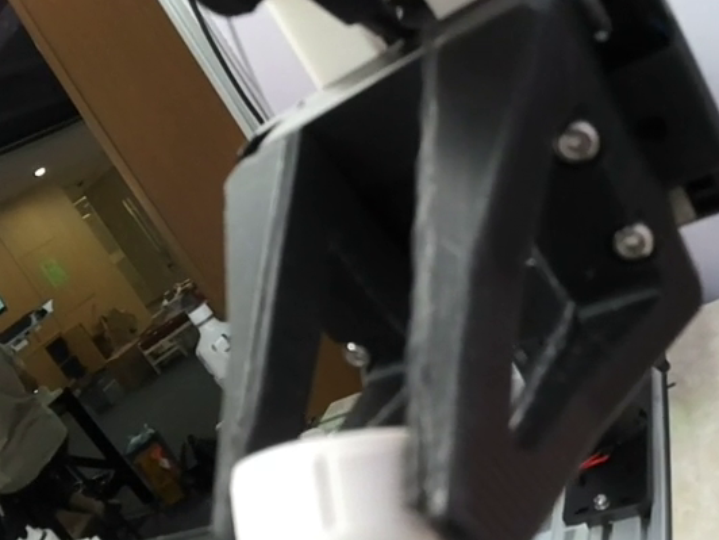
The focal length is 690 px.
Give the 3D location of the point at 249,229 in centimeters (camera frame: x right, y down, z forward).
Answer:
(-2.0, -0.7, 12.4)

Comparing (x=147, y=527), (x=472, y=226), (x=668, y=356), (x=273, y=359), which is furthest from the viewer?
(x=147, y=527)

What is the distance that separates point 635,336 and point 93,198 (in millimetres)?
4998

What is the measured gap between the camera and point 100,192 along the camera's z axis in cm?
468.6

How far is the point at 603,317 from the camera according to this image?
113 millimetres

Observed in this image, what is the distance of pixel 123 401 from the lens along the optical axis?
15.367ft

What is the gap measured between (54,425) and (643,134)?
284.3 centimetres

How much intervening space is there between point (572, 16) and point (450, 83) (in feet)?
0.074

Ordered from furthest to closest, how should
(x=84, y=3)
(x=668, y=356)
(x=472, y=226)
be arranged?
1. (x=84, y=3)
2. (x=668, y=356)
3. (x=472, y=226)

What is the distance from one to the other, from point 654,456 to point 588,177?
47.4 cm

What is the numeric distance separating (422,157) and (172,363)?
4.808 m

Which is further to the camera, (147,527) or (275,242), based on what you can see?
(147,527)

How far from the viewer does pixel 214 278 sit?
1.651 meters

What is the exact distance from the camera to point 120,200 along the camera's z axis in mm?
4676

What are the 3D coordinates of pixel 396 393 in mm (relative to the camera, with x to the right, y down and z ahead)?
(7, 25, 137)

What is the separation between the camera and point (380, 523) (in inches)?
2.80

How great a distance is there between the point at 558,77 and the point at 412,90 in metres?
0.031

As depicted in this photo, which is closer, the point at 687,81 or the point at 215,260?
the point at 687,81

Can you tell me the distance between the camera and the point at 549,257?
0.378 feet

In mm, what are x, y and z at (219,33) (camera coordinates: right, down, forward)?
(-158, -266, 747)

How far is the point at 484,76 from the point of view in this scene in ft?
0.318

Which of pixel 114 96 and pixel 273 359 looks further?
pixel 114 96

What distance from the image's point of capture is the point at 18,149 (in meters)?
4.588
